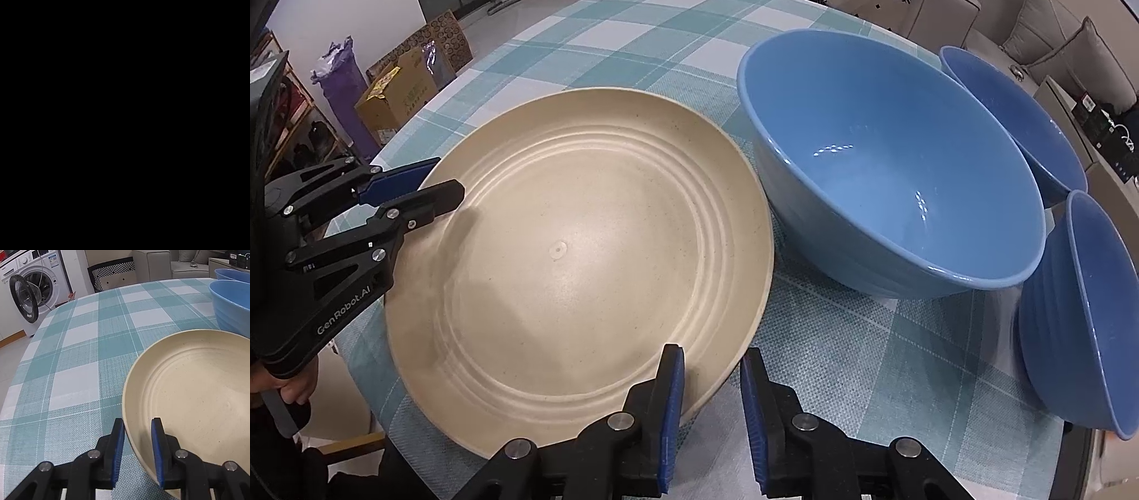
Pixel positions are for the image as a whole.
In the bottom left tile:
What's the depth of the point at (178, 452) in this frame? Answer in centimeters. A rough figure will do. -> 8 cm.
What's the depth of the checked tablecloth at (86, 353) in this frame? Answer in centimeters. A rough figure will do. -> 28 cm.
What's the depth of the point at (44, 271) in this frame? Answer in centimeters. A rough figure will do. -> 107 cm.
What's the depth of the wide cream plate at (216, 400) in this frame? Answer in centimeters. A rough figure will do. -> 15 cm.
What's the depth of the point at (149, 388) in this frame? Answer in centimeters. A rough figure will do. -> 16 cm.
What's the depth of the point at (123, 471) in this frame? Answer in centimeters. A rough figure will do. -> 13 cm.
